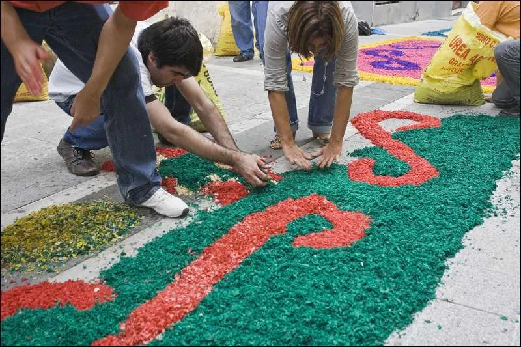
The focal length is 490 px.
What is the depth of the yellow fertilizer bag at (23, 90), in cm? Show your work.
Endpoints: (41, 66), (41, 100)
Real size: about 27.4 cm
Size in pixels = 100 - 66 = 34 px
Depth = focal length * real size / size in pixels = 490 * 27.4 / 34 = 394.9 cm
